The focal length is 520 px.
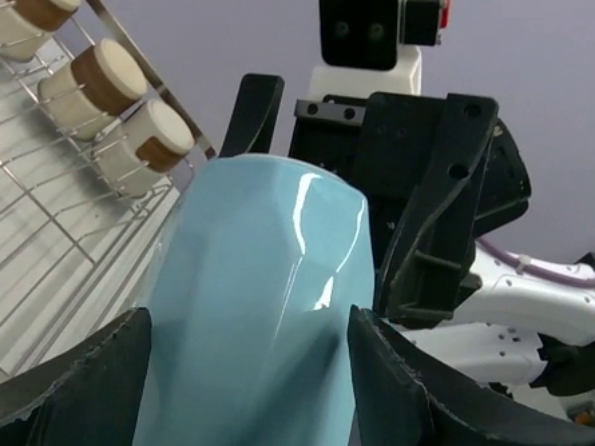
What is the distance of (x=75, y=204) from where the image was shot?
0.521m

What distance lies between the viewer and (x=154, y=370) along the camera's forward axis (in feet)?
0.457

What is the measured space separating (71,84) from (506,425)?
533mm

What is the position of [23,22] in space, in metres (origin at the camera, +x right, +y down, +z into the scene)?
(-0.256, -0.187, 0.483)

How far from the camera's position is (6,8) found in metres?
0.476

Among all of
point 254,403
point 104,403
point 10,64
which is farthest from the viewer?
point 10,64

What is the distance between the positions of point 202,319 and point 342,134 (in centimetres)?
16.4

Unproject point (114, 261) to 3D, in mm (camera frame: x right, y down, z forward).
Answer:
(-192, 40, 537)

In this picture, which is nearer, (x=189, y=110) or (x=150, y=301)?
(x=150, y=301)

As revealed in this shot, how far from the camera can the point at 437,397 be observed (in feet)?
0.275

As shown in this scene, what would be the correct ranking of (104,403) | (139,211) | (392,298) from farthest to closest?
(139,211)
(392,298)
(104,403)

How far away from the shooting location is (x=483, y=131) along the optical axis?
229 mm

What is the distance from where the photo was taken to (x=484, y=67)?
0.670m

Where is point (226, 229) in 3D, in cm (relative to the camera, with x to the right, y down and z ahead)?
(-2.0, 0.2, 14.9)

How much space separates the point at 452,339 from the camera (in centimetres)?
52.5

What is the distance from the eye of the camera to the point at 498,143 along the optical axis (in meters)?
0.318

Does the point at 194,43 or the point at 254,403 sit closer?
the point at 254,403

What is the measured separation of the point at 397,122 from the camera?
0.257m

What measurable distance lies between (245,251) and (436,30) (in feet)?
0.615

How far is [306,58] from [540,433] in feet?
2.187

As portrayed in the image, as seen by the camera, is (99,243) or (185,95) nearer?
(99,243)

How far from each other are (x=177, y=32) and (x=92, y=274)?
355 mm

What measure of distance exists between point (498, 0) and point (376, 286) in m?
0.577
